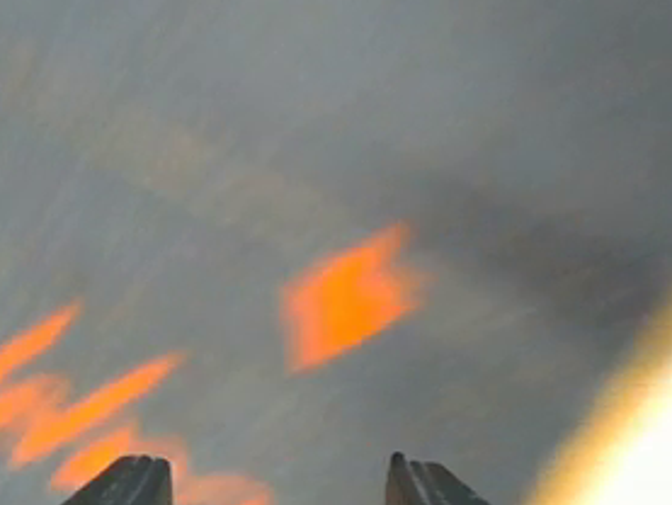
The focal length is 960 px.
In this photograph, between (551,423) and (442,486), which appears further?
(551,423)

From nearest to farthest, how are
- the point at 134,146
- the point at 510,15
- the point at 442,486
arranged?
the point at 442,486, the point at 510,15, the point at 134,146

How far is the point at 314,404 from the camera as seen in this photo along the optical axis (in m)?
0.25

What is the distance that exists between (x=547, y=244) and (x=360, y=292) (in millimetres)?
46

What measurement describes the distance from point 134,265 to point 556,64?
4.45 inches

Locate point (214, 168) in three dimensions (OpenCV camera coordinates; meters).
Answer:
(-0.029, -0.020, 0.231)

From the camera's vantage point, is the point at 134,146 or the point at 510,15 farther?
the point at 134,146

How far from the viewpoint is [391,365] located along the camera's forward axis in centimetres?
24.2

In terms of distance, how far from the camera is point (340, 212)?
22.9cm

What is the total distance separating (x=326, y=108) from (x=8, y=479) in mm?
152

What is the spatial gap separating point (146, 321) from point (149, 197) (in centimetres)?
3.5

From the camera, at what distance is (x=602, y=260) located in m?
0.22

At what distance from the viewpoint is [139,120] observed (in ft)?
0.76

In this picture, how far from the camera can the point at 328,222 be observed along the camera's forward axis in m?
0.23

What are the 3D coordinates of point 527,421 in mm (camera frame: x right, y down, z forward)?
(48, 42, 239)

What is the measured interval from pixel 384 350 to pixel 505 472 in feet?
0.15

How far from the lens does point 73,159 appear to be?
238 millimetres

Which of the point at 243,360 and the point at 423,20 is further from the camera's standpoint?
the point at 243,360

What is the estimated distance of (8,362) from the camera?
266 millimetres

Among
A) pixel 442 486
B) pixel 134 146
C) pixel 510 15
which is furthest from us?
pixel 134 146

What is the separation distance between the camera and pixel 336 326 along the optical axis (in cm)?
24.0

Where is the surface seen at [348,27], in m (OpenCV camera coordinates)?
(0.002, -0.049, 0.214)

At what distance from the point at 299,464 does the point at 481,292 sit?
0.07 meters
